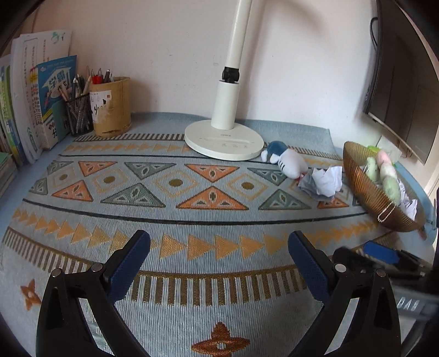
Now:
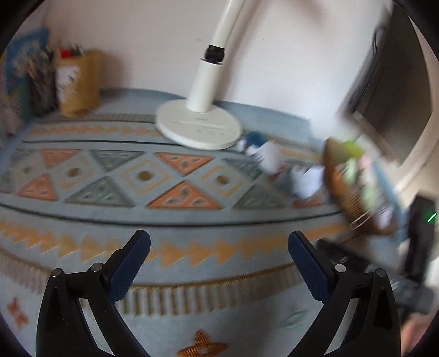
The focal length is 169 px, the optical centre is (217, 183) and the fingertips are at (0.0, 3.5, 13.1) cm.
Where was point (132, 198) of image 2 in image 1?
[163, 200]
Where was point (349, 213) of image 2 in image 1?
[373, 211]
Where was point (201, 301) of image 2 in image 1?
[224, 293]
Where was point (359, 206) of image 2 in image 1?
[381, 203]
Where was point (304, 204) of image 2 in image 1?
[328, 205]
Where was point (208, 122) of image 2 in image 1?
[232, 137]
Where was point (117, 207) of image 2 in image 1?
[149, 207]
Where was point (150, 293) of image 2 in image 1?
[172, 283]
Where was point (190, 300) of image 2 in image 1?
[213, 291]
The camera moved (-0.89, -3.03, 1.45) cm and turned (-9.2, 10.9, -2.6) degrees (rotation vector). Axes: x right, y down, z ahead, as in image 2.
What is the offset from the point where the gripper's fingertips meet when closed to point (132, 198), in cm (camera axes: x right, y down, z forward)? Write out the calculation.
Match in image 1: (163, 200)
Lens distortion: small
Without the rotation = (163, 200) rotated by (9.2, -10.9, 2.6) degrees = (125, 170)
Shift in y = 170 - 198 = -28 px
Pixels from centre = 170 - 183 = -13 px
Depth = (focal length · move down - pixels from centre · move ahead) / shift = (169 · (-3.03) - (-13) · 1.45) / (-28) = (-512.07 - (-18.85)) / (-28) = -493.22 / (-28) = 17.6 cm
Right of the camera ≈ -9.8 cm
Down from the camera ≈ 1.7 cm
Offset = (right, down, depth) - fingertips = (-9.8, 1.7, 17.6) - (0.0, 3.5, 13.1) = (-9.8, -1.8, 4.5) cm
Between the fingers? no
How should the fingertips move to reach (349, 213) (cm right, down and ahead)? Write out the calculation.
Match in image 1: (373, 211)
Lens distortion: too large to triangulate
Depth by eye ≈ 21.8 cm
Right of the camera ≈ 22.2 cm
Down from the camera ≈ 5.0 cm
Offset = (right, down, depth) - fingertips = (22.2, 5.0, 21.8) - (0.0, 3.5, 13.1) = (22.2, 1.5, 8.7) cm
Between the fingers? no
